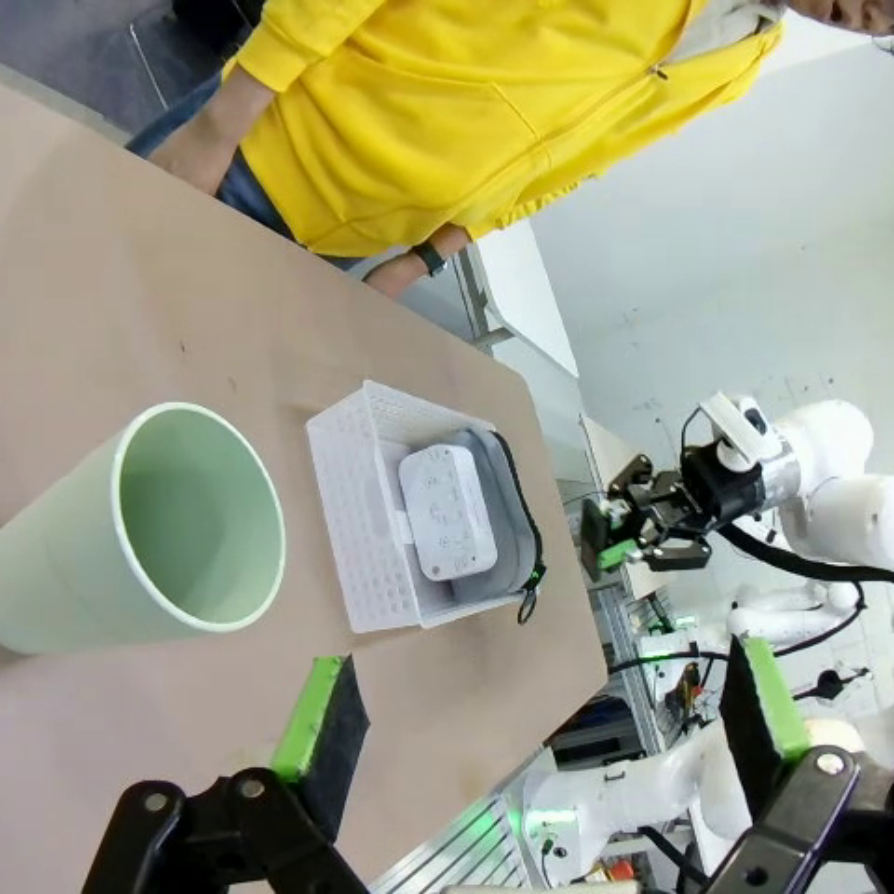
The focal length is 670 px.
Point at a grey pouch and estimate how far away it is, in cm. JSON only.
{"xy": [518, 568], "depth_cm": 70.1}
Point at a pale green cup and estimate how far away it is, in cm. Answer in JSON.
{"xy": [153, 541], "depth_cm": 29.2}
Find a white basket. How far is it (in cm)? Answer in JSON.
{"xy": [362, 438], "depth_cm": 55.0}
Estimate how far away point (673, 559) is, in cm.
63.7
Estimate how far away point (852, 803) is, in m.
0.081
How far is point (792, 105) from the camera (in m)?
2.211
